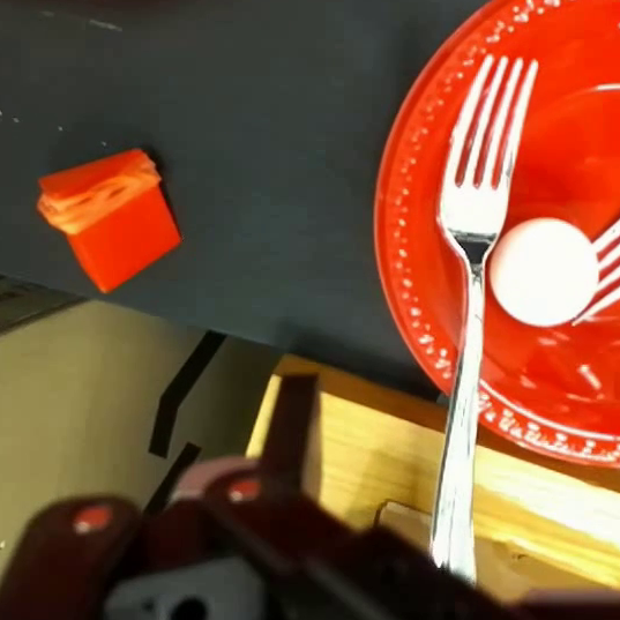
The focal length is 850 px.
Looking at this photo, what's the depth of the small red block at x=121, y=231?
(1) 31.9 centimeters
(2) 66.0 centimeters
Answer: 1
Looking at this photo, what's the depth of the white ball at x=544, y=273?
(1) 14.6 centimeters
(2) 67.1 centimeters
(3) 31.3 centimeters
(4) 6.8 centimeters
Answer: 3
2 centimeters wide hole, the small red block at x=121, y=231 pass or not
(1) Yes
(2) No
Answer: 2
